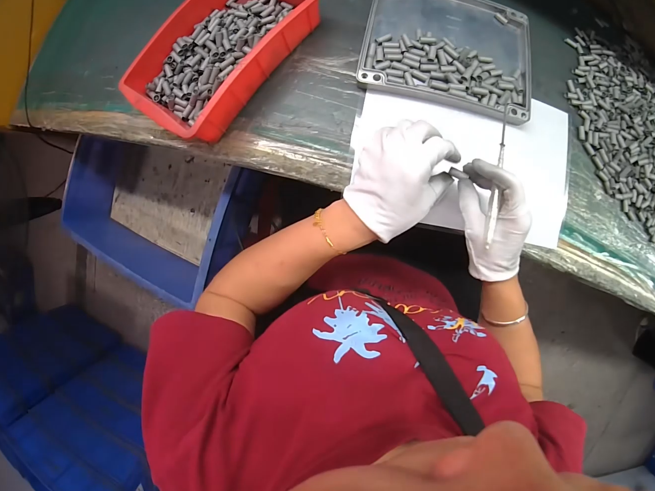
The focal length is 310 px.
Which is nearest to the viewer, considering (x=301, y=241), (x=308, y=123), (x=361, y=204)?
(x=361, y=204)

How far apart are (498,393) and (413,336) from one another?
0.290 feet

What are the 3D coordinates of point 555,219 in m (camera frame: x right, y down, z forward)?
(0.308, -0.041, 0.332)

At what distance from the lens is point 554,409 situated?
210 millimetres

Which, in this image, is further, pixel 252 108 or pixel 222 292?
pixel 252 108

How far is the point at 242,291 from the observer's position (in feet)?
1.052

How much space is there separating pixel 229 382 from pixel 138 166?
870 mm

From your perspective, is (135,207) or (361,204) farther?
(135,207)

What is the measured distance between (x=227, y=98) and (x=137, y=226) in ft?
2.286

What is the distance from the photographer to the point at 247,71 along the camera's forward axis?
1.008ft

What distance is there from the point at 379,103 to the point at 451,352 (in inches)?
11.62

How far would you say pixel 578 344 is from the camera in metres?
1.177

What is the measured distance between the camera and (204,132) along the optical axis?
0.317m

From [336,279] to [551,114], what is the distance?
38.8 centimetres

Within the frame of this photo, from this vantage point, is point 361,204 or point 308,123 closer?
point 361,204

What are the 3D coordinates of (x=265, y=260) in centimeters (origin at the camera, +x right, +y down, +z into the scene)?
(-6.5, 1.5, 31.6)

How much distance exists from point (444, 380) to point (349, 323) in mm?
87

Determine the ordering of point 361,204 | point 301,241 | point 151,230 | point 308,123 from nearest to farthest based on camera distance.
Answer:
1. point 361,204
2. point 301,241
3. point 308,123
4. point 151,230

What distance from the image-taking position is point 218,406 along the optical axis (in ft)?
0.568

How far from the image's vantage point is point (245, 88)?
336 millimetres

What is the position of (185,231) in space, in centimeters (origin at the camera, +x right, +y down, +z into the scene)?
(-38.9, -4.2, 77.2)

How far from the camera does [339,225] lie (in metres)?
0.287

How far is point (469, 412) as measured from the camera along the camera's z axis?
18.5 centimetres
